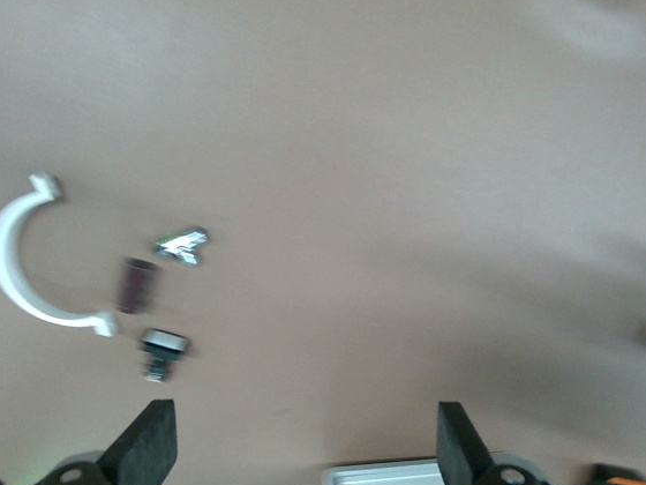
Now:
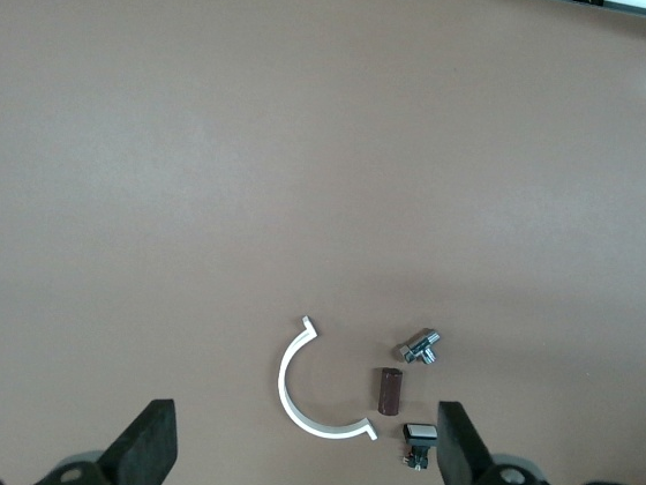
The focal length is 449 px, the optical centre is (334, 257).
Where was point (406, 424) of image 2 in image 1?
[151, 328]
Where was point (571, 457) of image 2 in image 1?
[335, 409]
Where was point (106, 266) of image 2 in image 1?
out of view
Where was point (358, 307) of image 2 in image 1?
[116, 180]
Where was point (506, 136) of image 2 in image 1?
[343, 17]
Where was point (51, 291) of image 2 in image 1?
out of view
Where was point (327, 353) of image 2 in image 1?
[71, 225]
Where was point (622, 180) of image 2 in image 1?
[470, 114]
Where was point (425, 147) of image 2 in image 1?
[236, 0]
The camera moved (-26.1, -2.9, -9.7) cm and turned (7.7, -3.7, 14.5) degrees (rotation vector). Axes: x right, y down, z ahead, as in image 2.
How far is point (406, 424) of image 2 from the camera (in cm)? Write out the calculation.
Same point in image 1: (151, 328)
Lens distortion: small
Without the rotation = (151, 328) rotated by (-7.7, 3.7, -14.5) degrees = (209, 430)
Parallax in x = 209 - 406 = -197 px
Pixels from centre = 209 - 334 = -125 px
Depth = (focal length · move right - pixels from centre · move ahead) / parallax = (449 · (-26.1) - (-125) · (-9.7)) / (-197) = (-11718.9 - 1212.5) / (-197) = -12931.4 / (-197) = 65.6 cm
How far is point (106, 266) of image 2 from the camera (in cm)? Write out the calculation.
Same point in image 1: out of view, so can't triangulate
Depth ≈ 61.0 cm
